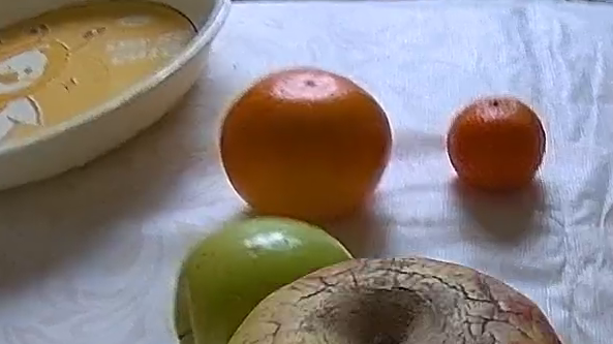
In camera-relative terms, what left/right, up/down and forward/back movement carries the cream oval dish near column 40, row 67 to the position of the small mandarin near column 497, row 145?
right 0.21 m, down 0.06 m, back 0.09 m
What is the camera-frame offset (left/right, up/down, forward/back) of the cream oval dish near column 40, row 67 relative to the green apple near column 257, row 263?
left 0.14 m, up 0.10 m, forward 0.16 m
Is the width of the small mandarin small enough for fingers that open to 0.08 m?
yes
